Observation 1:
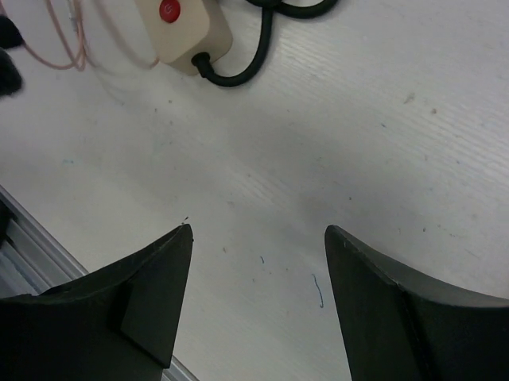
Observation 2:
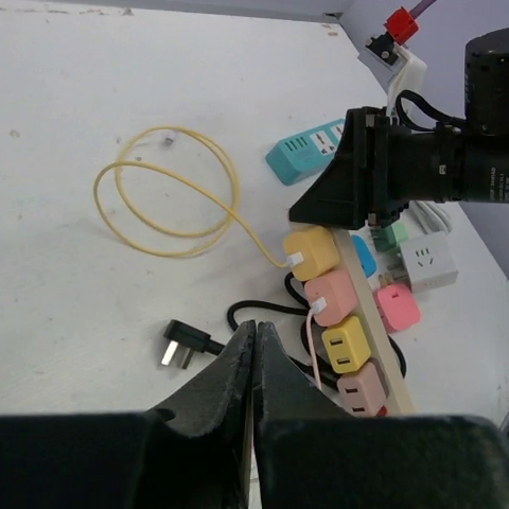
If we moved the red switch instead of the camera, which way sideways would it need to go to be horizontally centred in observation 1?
right
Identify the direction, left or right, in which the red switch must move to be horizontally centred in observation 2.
left
